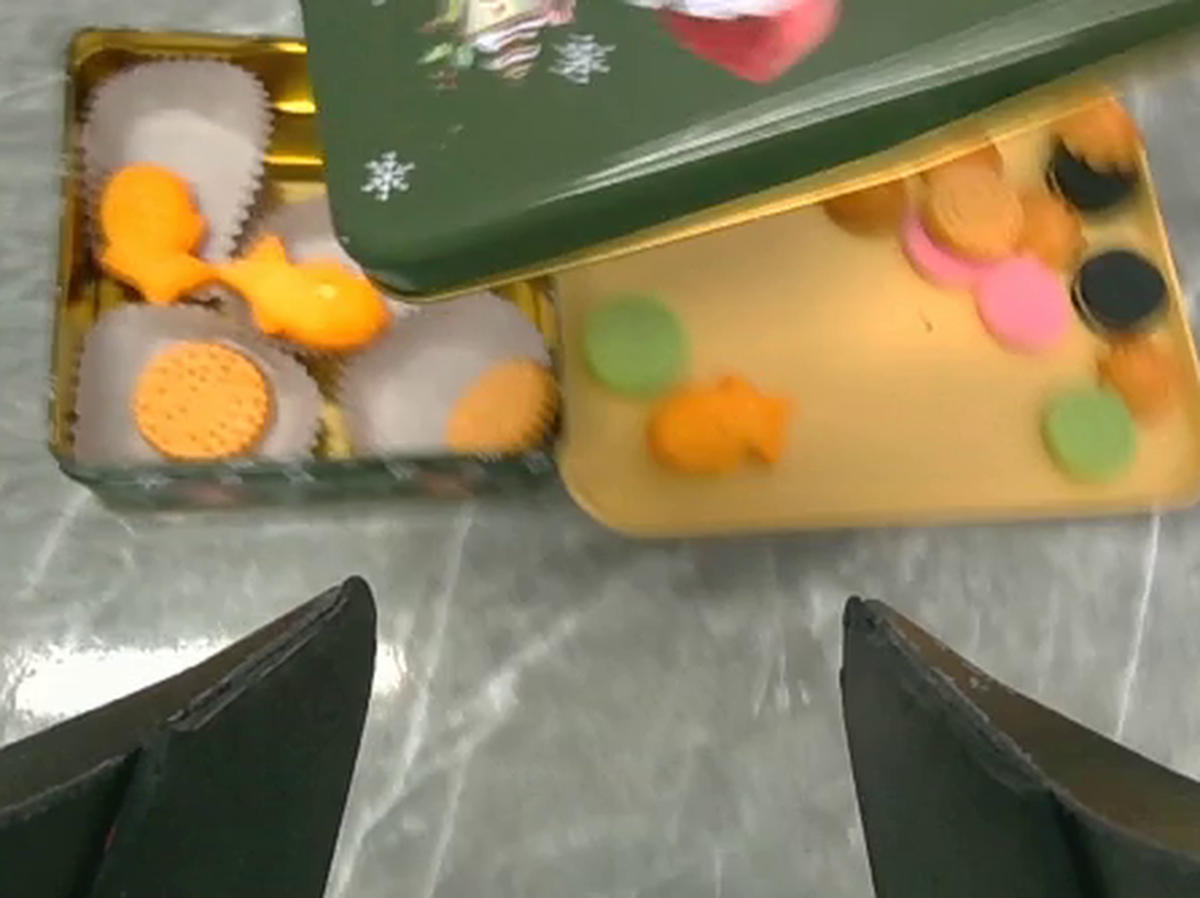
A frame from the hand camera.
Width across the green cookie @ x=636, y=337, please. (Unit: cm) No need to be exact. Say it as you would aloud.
Four centimetres

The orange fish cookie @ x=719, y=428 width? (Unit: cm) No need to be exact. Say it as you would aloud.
Four centimetres

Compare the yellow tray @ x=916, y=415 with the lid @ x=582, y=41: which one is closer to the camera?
The lid

